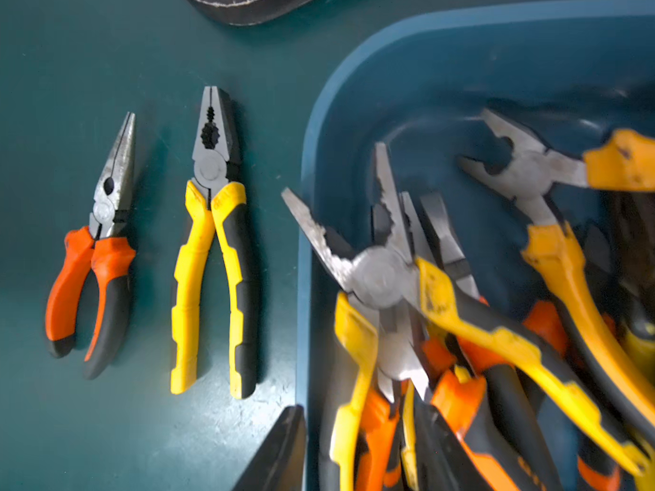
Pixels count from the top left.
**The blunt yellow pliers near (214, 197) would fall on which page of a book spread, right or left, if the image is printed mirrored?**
Right.

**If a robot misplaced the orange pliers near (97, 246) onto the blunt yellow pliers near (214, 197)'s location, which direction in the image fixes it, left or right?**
Left.

